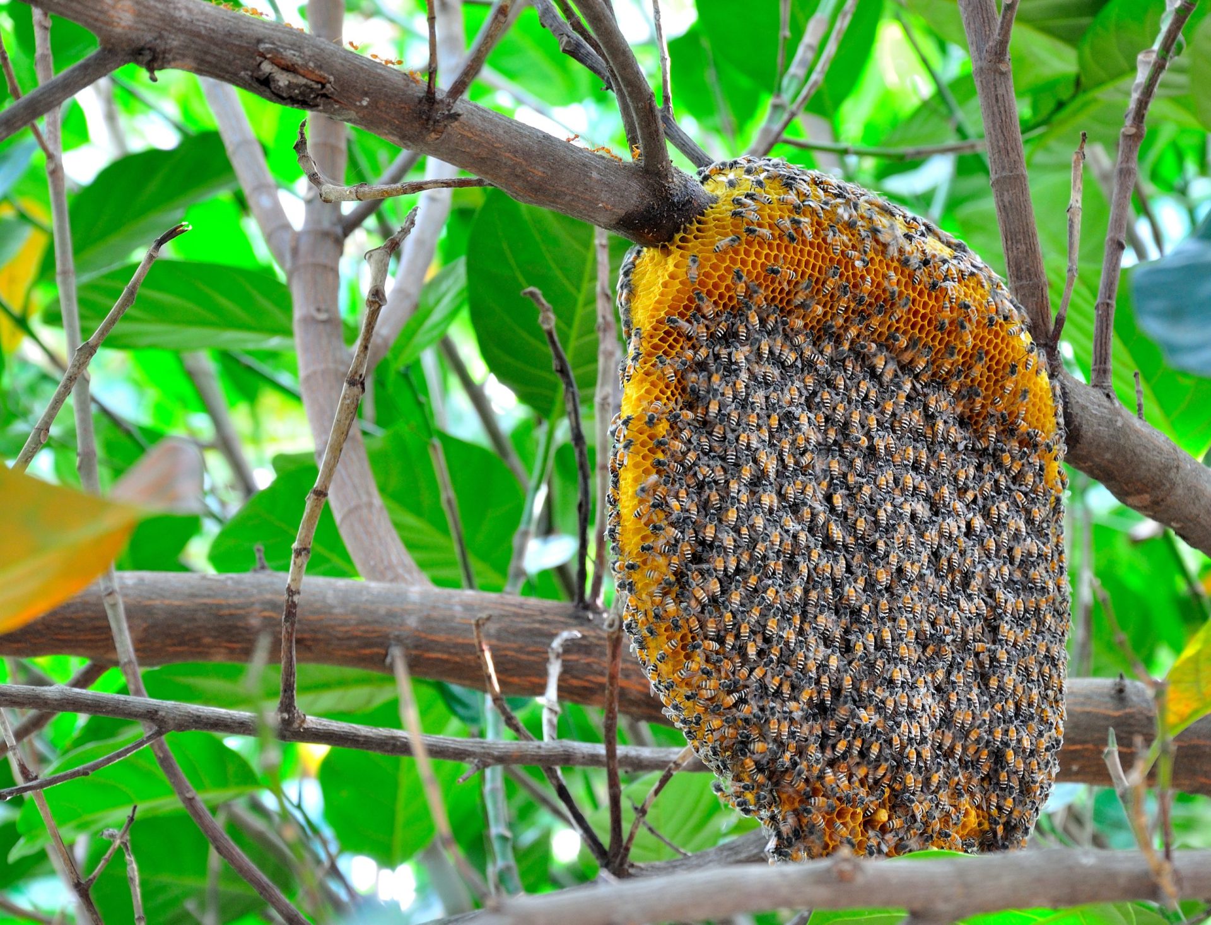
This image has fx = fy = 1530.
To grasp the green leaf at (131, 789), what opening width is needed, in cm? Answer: About 4.0 cm across.
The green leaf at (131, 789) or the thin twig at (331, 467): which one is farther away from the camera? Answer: The green leaf is further away.
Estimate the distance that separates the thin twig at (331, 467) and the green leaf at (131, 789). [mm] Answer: roughly 369 mm
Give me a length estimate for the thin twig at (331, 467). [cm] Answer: Maybe 16.0 cm.
